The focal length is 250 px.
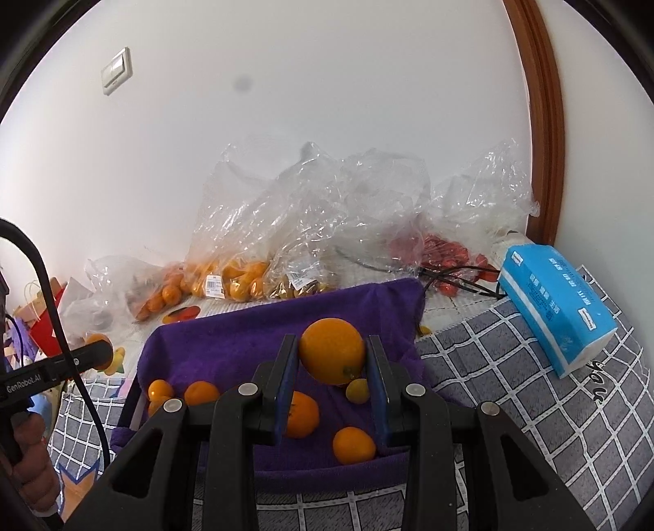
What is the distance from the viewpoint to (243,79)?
0.952ft

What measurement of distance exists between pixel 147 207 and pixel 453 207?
0.576 metres

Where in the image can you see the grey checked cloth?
(531,409)

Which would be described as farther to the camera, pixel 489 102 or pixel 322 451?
pixel 489 102

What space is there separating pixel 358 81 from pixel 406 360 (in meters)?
0.392

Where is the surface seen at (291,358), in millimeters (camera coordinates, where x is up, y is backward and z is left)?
(-32, -97, 16)

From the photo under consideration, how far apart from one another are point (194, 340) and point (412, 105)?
0.489m

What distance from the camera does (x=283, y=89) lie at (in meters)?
0.307

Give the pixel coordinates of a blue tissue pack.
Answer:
(560,311)

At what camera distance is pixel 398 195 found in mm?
243

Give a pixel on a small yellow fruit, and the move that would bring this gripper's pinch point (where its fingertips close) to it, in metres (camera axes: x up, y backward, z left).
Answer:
(358, 391), offset (-0.063, -0.076, -0.022)

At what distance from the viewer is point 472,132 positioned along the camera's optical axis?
0.338 m

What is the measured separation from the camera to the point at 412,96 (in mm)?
313

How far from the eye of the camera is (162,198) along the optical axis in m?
0.395

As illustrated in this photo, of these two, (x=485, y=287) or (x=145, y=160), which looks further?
(x=145, y=160)

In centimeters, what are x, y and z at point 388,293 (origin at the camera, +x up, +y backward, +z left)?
(-1.7, -29.4, -6.7)

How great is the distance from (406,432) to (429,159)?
42.4cm

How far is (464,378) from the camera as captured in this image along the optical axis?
208 mm

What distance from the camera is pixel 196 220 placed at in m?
0.361

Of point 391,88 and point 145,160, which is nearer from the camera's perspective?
point 391,88

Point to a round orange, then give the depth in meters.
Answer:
(331, 356), 0.104 meters
